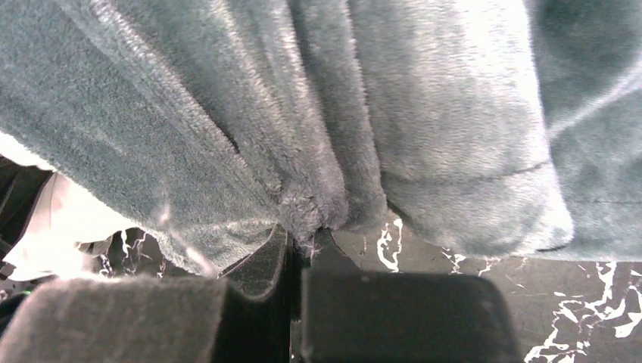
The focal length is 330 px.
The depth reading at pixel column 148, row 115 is 11 centimeters.
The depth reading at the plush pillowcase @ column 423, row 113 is 11 centimeters.
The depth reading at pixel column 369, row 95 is 11 centimeters.
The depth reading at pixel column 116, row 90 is 10 centimeters.
